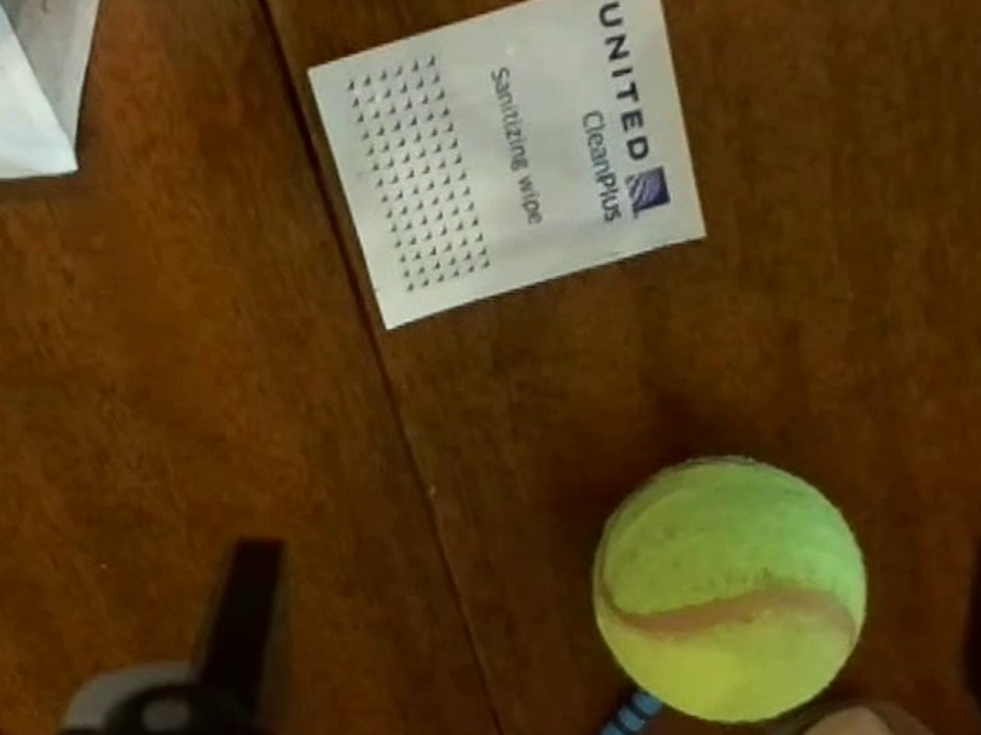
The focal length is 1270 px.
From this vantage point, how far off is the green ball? approximately 284 mm
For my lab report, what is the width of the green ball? approximately 61 mm
